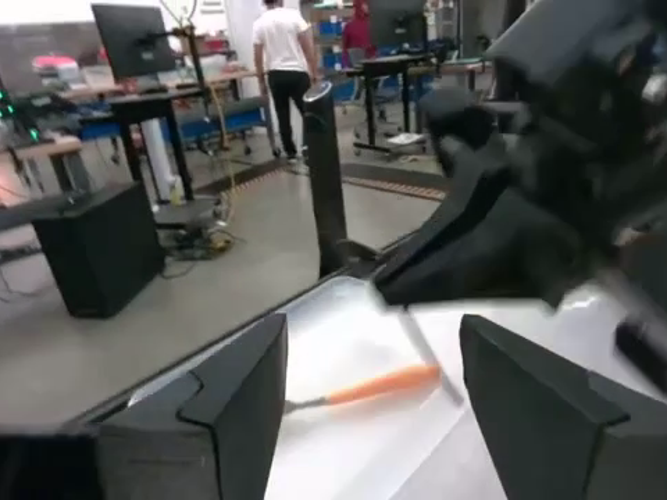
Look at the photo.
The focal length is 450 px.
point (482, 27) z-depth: 474 cm
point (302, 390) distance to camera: 43 cm
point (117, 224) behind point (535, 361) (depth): 236 cm
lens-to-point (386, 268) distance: 22 cm
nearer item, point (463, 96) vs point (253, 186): point (463, 96)
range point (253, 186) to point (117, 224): 204 cm
